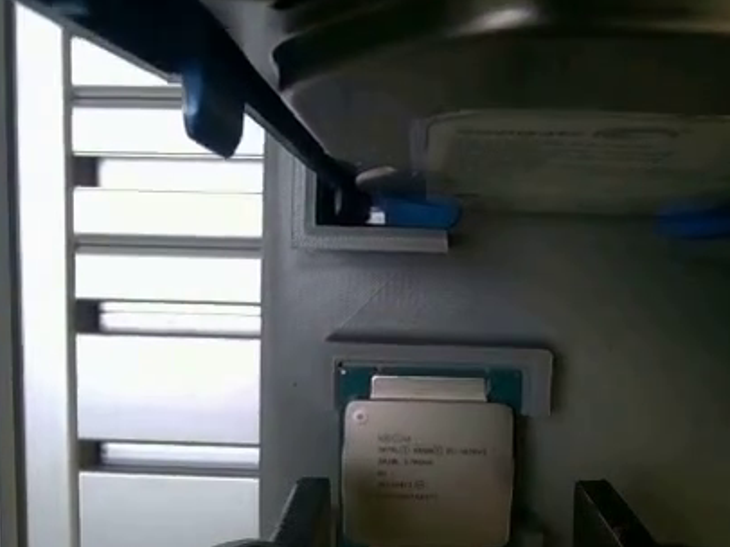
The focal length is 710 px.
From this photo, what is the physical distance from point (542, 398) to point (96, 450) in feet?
0.414

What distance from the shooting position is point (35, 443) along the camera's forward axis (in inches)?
7.99

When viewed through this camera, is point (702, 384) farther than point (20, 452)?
No

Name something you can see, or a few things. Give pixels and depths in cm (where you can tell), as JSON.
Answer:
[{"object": "cpu", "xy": [427, 475], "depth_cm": 17.0}, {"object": "hard drive", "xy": [669, 152]}]

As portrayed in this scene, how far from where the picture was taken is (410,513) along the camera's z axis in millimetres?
171

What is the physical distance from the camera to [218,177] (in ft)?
0.640

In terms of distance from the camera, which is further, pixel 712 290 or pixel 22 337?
pixel 22 337

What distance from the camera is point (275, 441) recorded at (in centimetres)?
18.8

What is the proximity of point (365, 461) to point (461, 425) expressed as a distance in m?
0.025

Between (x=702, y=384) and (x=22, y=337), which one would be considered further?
(x=22, y=337)

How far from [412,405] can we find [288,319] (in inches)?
1.58

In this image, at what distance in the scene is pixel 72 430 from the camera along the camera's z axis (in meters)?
0.202

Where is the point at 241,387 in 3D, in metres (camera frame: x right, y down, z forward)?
(-0.034, 0.032, 0.197)

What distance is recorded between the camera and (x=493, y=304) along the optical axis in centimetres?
18.2

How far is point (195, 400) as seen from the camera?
0.199 meters

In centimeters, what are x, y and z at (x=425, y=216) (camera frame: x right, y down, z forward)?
(1.3, -1.2, 14.8)

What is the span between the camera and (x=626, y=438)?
0.181 m

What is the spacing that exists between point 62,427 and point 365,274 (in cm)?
9.8
